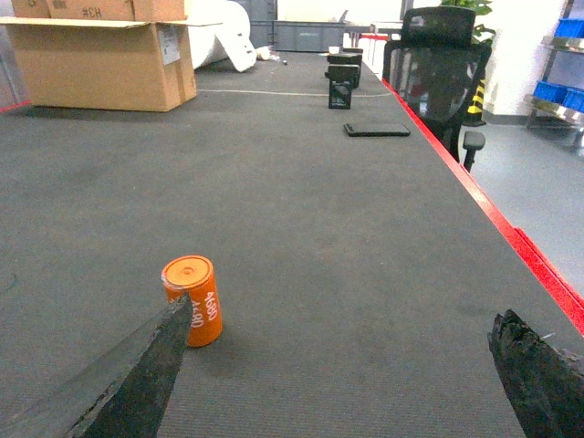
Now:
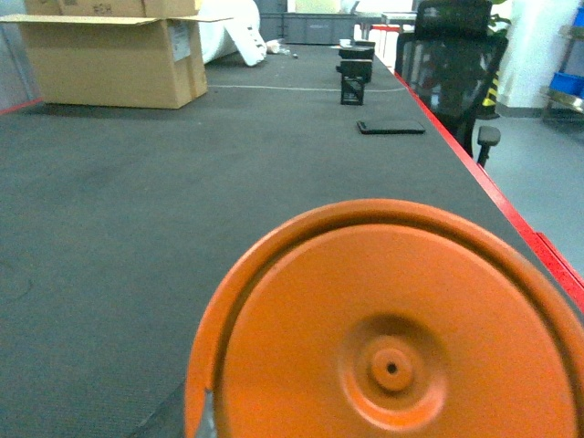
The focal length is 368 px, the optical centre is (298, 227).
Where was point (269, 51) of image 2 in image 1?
[259, 57]
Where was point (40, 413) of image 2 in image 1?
[23, 401]
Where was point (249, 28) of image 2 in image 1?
[239, 35]
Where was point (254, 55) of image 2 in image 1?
[244, 61]
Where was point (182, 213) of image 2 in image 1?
[169, 210]
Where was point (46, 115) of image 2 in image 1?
[34, 117]
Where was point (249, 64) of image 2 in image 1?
[239, 70]
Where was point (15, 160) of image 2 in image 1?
[1, 160]
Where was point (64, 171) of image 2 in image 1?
[51, 170]
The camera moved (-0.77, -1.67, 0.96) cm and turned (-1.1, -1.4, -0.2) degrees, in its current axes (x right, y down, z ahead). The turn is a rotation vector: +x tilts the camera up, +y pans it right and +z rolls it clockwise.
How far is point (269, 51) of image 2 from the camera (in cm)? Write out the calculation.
Same point in image 1: (259, 57)
Lens distortion: small
Without the rotation = (259, 57) rotated by (1.1, 1.4, 0.2) degrees = (268, 49)
Disparity in y = 49 - 51 = -2 px, too small to triangulate
Depth ≈ 230.9 cm
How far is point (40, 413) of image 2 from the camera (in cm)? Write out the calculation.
Same point in image 1: (23, 401)
Lens distortion: small
Without the rotation = (23, 401) rotated by (1.1, 1.4, 0.2) degrees = (38, 389)
Disparity in y = 389 - 413 = -24 px
Pixels from centre = 389 - 227 = 162 px
Depth = (focal length · move down - pixels from centre · move ahead) / disparity = (368 · (-1.67) - 162 · 0.96) / (-24) = (-614.56 - 155.52) / (-24) = -770.08 / (-24) = 32.1 cm
